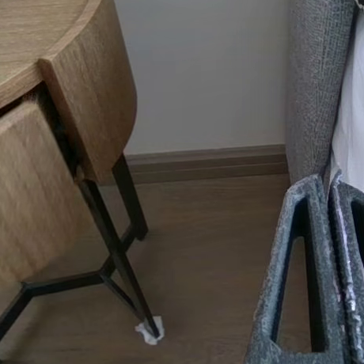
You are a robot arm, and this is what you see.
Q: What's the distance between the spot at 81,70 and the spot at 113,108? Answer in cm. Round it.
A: 6 cm
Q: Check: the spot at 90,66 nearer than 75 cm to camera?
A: Yes
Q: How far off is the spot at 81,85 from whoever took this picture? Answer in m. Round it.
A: 0.43 m
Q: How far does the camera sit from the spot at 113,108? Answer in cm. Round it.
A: 47 cm
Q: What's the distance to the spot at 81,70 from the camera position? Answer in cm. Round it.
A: 43 cm
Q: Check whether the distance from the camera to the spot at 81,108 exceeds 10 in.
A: Yes
